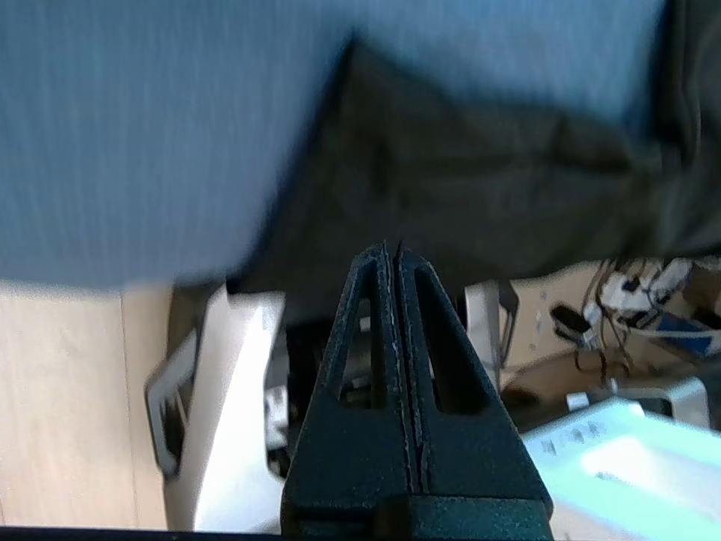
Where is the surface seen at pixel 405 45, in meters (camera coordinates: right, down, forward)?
(0.015, -0.078, 0.169)

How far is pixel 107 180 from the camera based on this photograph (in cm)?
16.4

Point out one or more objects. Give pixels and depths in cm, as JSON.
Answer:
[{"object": "dark sleeve", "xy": [466, 195], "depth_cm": 20.9}]

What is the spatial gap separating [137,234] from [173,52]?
0.073 meters

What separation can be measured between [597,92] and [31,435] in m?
0.911

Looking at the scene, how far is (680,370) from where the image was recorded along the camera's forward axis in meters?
0.488

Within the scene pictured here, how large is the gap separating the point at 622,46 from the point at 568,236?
0.330 ft

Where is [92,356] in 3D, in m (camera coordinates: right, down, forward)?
(-0.440, 0.141, 0.779)

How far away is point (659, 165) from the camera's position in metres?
0.241

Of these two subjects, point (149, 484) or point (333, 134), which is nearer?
point (333, 134)

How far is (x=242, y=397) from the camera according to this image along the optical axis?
63.8cm

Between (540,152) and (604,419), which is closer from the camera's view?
(540,152)

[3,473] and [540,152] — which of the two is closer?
[540,152]

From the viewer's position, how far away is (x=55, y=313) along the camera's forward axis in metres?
0.737

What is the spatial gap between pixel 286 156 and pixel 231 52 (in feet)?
0.140

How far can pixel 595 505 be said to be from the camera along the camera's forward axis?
0.296m

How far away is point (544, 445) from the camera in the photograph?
1.253ft

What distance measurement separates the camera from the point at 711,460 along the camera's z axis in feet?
1.095
